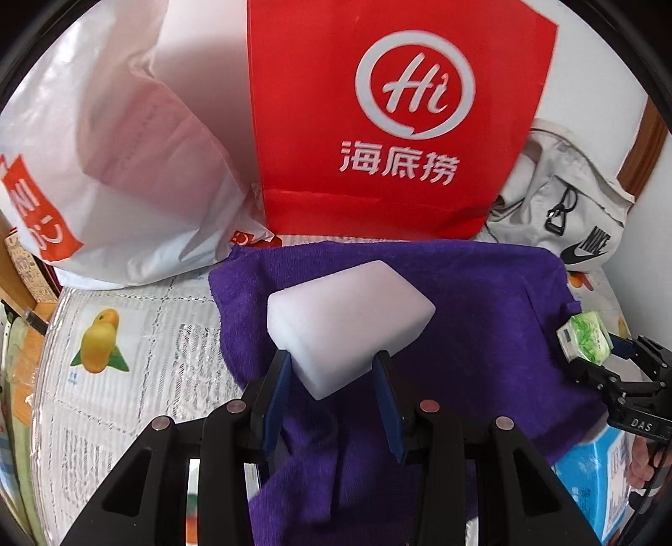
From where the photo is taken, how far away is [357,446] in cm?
14.5

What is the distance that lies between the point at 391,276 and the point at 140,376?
0.201 meters

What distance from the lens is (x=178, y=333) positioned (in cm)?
17.9

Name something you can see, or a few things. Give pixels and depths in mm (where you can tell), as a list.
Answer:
- tablecloth (135, 336): 171 mm
- red paper bag (398, 117): 147 mm
- blue box (597, 483)
- purple towel (484, 319): 208 mm
- white plastic bag (110, 168)
- white sponge block (348, 324): 120 mm

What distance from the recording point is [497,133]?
0.146 meters

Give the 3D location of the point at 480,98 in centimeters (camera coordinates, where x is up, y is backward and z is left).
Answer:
(14.0, -12.4, -10.8)

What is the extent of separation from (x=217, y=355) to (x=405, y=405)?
14.7 cm

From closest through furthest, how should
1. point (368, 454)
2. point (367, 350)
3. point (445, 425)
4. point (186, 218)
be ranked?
point (445, 425) < point (367, 350) < point (368, 454) < point (186, 218)

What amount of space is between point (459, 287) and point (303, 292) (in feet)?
0.536

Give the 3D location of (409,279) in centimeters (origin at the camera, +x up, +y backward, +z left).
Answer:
(1.0, -21.3, -6.6)

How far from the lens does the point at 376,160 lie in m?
0.178

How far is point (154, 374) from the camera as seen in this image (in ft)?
0.518

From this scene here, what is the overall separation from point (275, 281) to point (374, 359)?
0.101 meters

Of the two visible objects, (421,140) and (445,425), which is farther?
(421,140)

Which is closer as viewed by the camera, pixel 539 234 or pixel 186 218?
pixel 186 218

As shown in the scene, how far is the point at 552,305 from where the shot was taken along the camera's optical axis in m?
0.213

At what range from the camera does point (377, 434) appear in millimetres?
151

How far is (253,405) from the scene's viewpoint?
0.251 ft
